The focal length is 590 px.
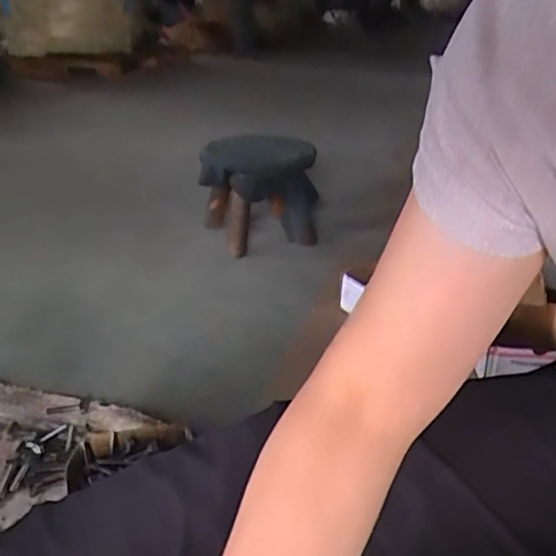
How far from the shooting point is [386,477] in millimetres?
353

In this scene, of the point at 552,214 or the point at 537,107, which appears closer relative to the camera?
the point at 537,107

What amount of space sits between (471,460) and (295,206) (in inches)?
42.89

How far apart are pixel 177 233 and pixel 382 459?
1.145 m

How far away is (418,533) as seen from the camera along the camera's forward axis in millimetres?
445

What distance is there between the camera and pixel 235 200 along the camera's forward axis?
4.518 feet

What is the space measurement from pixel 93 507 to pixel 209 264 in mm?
805

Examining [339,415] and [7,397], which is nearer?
[339,415]

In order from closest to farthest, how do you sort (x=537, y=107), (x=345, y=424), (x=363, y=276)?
(x=537, y=107)
(x=345, y=424)
(x=363, y=276)

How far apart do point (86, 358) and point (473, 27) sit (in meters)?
1.168

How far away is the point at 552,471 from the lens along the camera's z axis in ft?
1.447

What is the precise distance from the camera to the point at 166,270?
1.399 metres

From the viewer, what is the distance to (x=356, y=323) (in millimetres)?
346

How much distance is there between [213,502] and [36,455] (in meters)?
0.422

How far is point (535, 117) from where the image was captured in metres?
0.239

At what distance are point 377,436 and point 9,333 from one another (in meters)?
0.913

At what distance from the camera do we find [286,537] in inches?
12.44

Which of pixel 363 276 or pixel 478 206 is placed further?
pixel 363 276

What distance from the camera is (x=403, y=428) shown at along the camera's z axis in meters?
0.349

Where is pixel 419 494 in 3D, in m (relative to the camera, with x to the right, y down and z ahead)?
(0.109, 0.166, 0.451)

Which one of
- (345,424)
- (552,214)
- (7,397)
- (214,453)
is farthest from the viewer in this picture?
(7,397)

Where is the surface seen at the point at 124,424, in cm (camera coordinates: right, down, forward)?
(-22.4, 21.4, 85.4)

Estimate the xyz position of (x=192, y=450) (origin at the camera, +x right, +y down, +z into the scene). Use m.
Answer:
(-0.071, 0.145, 0.490)
